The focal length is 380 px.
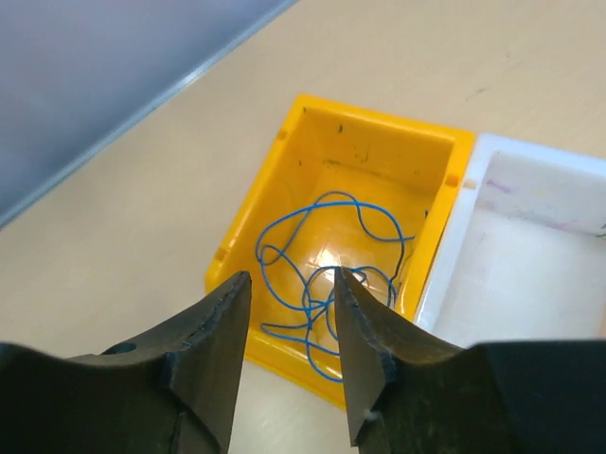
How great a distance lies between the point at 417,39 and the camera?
1.125 ft

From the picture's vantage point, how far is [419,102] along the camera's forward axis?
12.57 inches

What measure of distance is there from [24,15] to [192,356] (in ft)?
1.272

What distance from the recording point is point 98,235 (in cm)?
35.0

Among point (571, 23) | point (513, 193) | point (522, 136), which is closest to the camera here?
point (513, 193)

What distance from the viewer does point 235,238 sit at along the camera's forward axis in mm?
229

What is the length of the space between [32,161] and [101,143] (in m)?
0.081

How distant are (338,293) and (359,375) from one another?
0.150 ft

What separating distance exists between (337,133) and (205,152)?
0.148m

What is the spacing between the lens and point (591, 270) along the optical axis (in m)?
0.243

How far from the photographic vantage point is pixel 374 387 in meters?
0.062

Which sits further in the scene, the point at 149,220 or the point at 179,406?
the point at 149,220

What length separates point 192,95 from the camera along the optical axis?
1.264ft

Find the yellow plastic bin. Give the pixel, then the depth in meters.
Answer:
[374,118], 0.235 meters

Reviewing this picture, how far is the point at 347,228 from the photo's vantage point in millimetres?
294

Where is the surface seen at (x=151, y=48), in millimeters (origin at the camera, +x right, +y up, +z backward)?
(-163, 193, -394)

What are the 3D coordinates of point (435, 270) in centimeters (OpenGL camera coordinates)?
(6.8, -2.1, -19.4)

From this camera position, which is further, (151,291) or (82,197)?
(82,197)
